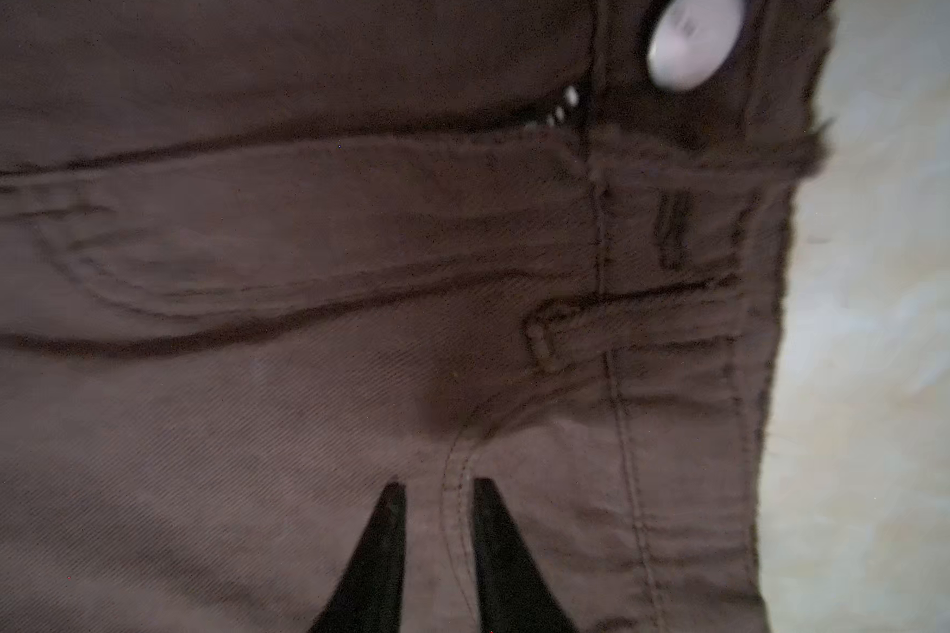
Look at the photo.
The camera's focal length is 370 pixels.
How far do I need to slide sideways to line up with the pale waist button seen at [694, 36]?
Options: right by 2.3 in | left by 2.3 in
right by 2.3 in
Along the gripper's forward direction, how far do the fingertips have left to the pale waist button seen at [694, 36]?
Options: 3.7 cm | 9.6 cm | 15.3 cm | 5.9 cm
3.7 cm
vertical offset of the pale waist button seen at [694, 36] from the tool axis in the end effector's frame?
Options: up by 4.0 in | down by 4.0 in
up by 4.0 in
